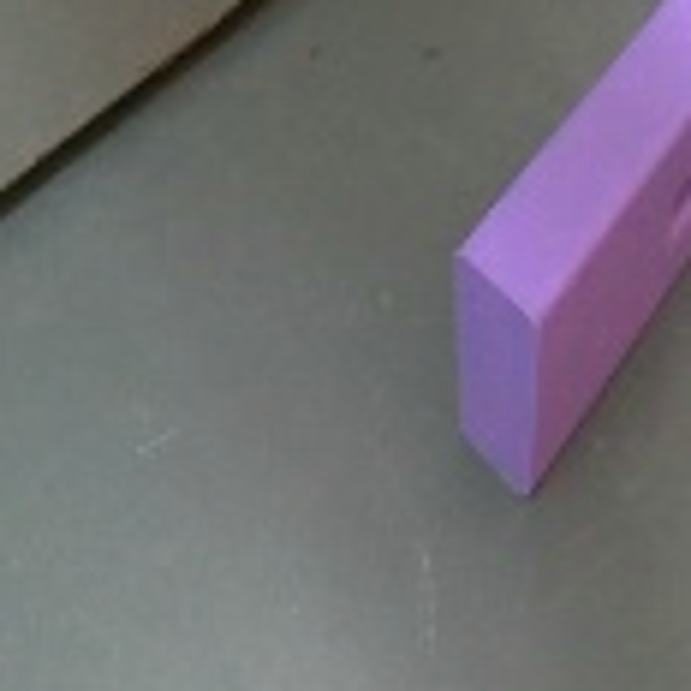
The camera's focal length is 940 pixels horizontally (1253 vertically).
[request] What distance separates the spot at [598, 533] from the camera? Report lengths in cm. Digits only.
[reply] 20.1
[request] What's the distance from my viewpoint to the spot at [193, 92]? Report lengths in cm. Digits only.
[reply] 27.2
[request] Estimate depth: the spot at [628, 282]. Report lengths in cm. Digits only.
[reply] 19.4
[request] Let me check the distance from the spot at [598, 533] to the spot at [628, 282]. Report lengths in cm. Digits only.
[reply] 4.1
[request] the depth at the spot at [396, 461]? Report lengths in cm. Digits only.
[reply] 21.5
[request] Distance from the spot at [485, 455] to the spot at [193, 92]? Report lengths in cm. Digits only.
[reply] 12.1
